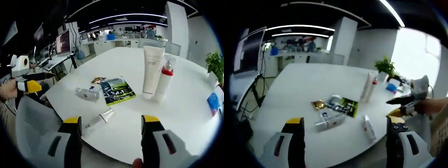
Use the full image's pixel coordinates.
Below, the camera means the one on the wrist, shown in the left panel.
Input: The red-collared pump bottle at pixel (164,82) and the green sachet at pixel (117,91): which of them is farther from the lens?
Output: the green sachet
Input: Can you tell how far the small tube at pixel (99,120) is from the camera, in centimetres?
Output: 18.7 centimetres
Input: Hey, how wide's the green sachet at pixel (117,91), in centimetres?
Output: 12.0 centimetres
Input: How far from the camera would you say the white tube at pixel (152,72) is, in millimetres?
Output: 187 millimetres
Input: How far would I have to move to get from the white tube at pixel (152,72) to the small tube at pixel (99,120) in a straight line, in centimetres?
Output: 20.4 centimetres
